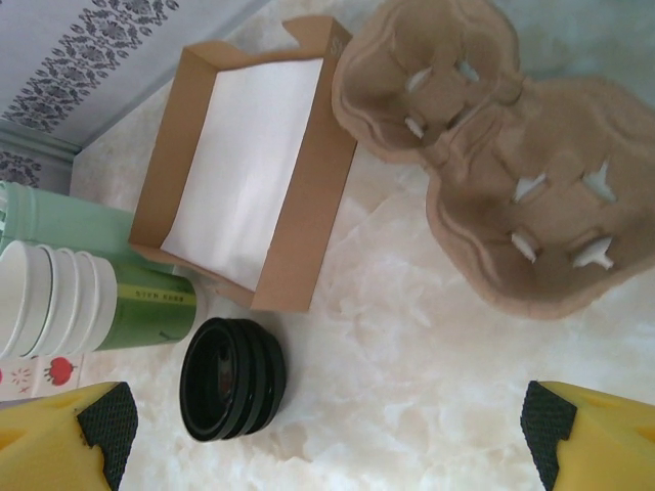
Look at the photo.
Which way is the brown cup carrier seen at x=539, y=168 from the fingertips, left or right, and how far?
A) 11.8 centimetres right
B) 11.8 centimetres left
A
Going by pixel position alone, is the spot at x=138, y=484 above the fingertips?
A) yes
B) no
B
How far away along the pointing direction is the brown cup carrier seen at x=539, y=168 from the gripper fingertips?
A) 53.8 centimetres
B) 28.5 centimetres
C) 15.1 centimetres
C
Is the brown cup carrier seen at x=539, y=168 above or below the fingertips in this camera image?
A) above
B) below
A
